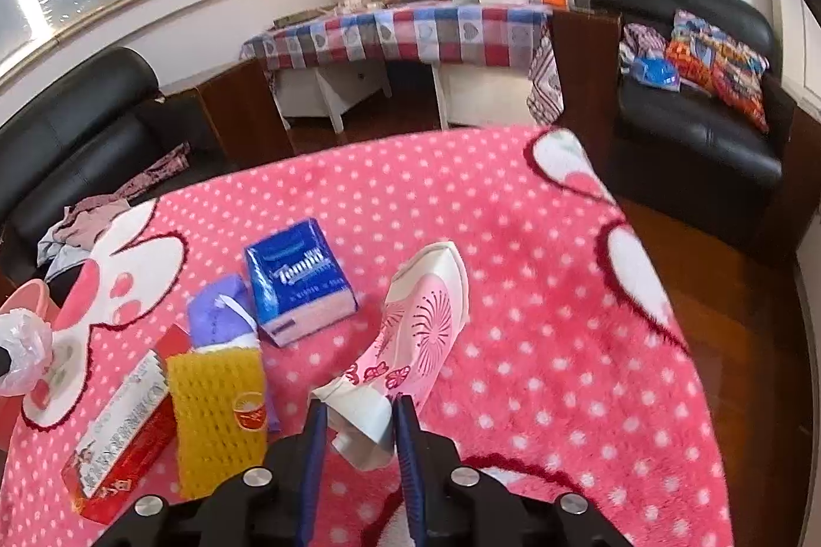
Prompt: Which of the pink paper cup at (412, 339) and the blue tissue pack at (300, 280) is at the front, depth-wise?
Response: the pink paper cup

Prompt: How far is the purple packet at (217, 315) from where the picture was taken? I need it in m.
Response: around 0.19 m

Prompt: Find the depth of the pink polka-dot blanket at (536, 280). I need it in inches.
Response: around 8 in

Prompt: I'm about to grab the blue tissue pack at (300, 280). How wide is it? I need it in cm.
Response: around 5 cm

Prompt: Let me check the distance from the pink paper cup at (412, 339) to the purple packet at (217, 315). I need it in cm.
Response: around 12 cm

